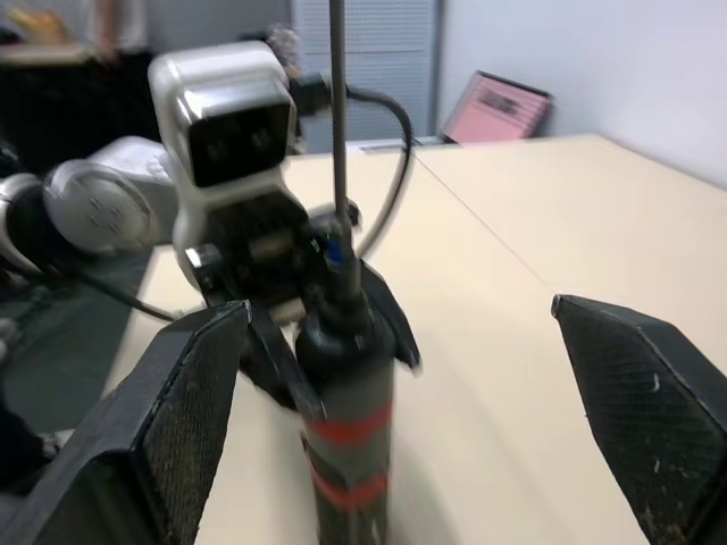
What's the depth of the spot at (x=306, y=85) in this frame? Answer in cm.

17.7

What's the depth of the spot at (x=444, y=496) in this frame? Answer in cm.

24.7

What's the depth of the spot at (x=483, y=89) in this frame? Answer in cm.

123.1

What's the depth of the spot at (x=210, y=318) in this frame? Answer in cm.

8.5

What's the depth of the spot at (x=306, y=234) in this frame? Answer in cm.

19.6

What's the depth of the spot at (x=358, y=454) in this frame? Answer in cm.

16.4

